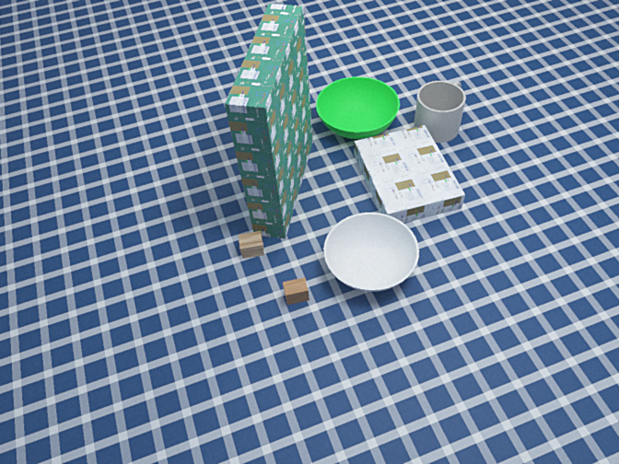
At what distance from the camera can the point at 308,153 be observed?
106.1cm

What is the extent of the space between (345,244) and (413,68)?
49.3 cm

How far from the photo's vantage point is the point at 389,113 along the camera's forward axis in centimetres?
110.3

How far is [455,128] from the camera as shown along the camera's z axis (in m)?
1.061

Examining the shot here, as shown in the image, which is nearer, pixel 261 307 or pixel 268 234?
pixel 261 307

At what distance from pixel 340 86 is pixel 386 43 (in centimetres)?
22.3

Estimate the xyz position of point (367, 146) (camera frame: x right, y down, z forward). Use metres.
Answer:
(0.104, -0.153, 1.029)

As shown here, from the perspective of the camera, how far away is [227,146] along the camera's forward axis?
110.2 centimetres

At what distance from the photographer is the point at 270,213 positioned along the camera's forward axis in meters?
0.911

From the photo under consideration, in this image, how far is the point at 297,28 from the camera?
855 mm

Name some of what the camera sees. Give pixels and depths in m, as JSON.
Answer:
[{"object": "bowl", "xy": [371, 251], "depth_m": 0.930}, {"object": "block", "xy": [296, 291], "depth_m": 0.863}, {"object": "box", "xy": [408, 175], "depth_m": 0.981}]

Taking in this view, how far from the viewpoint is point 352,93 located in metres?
1.140

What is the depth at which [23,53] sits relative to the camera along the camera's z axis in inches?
52.06

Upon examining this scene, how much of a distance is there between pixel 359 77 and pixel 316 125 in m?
0.127

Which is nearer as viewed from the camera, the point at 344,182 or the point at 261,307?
the point at 261,307

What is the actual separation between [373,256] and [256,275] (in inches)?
7.51

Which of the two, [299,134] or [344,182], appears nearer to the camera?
[299,134]

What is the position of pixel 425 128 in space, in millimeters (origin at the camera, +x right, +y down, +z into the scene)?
(213, -191, 1049)
